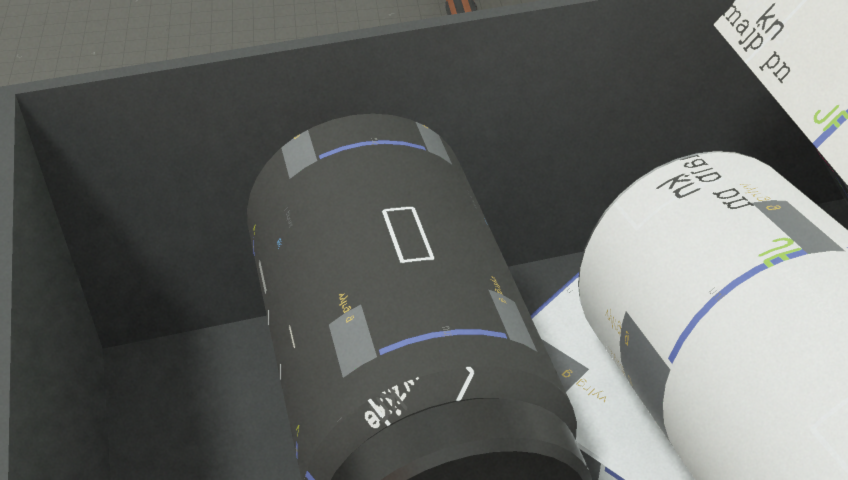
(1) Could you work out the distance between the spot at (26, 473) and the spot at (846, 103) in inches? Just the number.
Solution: 8.9
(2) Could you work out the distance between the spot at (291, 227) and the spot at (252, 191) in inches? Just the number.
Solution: 1.3
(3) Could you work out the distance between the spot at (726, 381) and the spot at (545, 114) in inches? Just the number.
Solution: 6.9
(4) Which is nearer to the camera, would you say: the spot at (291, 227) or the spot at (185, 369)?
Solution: spot at (291, 227)
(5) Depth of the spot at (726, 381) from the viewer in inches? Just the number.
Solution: 8.9
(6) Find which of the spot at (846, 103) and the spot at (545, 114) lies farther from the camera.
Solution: spot at (545, 114)
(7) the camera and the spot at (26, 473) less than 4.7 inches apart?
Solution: no
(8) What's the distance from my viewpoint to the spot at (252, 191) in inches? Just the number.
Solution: 12.4
